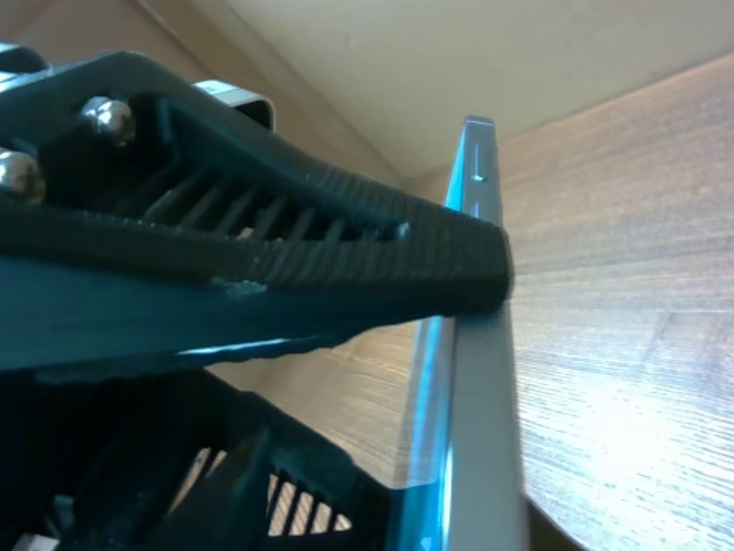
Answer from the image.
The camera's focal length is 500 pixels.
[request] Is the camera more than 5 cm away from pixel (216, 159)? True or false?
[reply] True
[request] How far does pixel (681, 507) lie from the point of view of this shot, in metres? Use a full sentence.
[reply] The z-distance from the camera to pixel (681, 507) is 0.24 m.
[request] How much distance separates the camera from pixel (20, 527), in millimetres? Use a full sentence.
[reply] Pixel (20, 527) is at a depth of 100 mm.
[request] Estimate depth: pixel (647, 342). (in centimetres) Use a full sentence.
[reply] Pixel (647, 342) has a depth from the camera of 31 cm.
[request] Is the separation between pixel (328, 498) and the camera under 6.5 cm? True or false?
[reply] False
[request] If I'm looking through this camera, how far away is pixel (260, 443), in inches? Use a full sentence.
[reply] In camera coordinates, pixel (260, 443) has a depth of 3 in.
